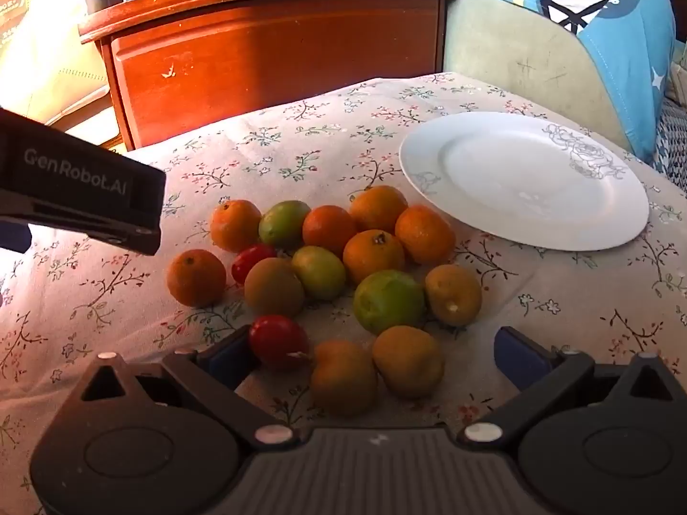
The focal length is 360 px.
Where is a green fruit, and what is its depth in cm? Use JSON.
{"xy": [389, 299], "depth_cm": 14.4}
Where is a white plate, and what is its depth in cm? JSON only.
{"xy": [525, 180], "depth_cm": 25.5}
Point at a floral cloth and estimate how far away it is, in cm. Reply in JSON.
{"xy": [681, 292], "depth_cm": 16.9}
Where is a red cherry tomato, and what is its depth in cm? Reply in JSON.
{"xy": [277, 339], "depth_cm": 11.5}
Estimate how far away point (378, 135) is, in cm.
32.8
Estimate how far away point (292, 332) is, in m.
0.120
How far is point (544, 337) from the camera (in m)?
0.156
